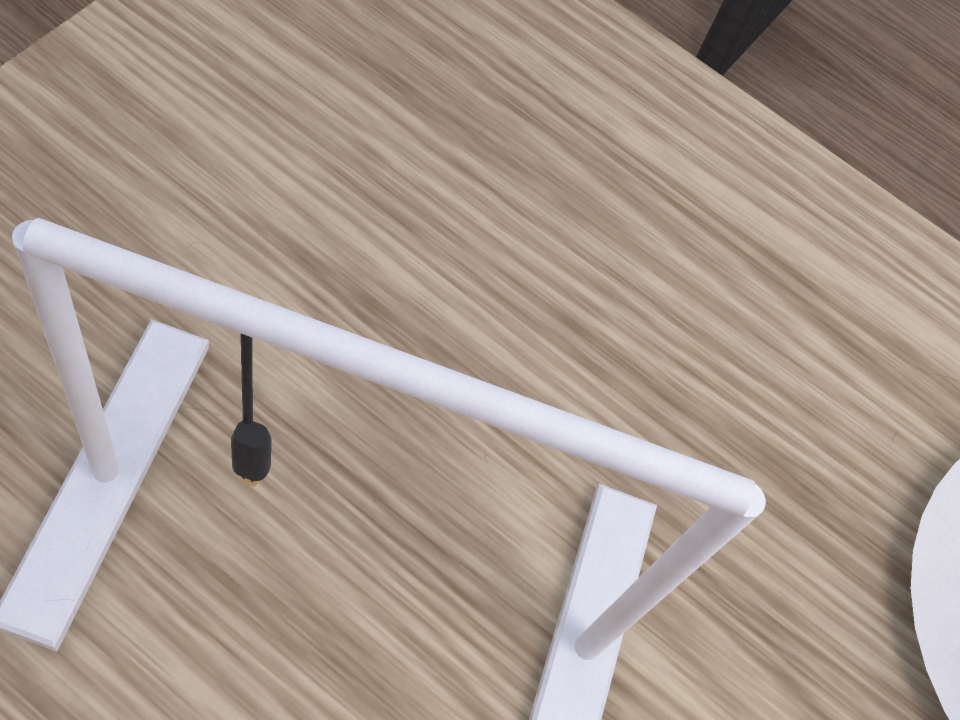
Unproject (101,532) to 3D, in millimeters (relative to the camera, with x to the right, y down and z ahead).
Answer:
(-169, 77, 525)

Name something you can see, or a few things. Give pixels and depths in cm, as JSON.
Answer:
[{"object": "plug", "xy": [251, 452], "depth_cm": 43.3}]

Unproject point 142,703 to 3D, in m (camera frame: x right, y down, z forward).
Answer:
(-0.145, 0.148, 0.507)

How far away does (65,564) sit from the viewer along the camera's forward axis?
0.52 metres

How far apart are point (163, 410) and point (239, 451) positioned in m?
0.14

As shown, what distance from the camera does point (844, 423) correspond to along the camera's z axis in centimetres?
62.9

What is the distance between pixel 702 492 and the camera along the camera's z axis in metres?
0.36

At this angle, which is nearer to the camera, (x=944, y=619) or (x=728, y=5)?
(x=944, y=619)

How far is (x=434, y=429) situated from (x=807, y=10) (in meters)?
1.68

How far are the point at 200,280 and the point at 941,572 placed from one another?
0.41 metres

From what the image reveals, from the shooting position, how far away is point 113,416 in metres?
0.55

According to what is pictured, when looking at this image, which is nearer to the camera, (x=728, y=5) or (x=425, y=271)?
(x=425, y=271)

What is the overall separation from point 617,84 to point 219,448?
32.8 cm

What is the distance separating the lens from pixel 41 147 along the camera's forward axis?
2.041 feet

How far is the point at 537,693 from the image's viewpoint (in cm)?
53.3

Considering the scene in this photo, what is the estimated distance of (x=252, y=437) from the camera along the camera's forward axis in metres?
0.43

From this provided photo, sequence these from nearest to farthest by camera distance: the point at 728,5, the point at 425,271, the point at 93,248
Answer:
the point at 93,248
the point at 425,271
the point at 728,5

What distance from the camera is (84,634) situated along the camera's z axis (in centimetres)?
51.6
